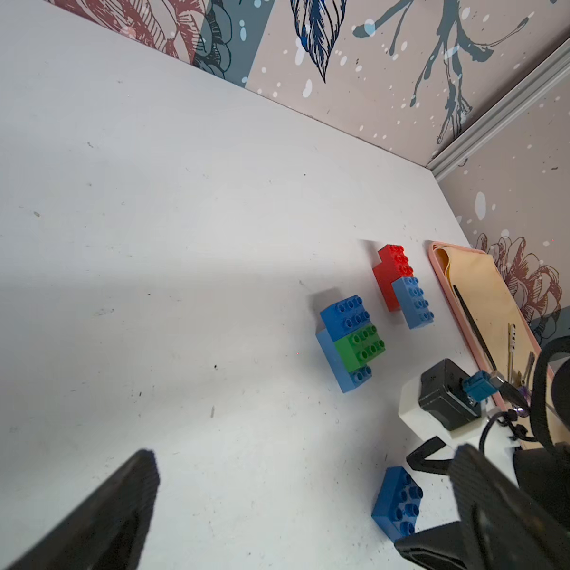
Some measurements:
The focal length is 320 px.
Q1. If the robot turns its camera a little to the right, does the blue brick located at (396, 509) move toward the middle of the view?
A1. yes

Q2. Scanning the photo bottom row first and moving up, which gets encountered earlier, the blue brick located at (396, 509) or the green brick located at (358, 347)?
A2. the blue brick

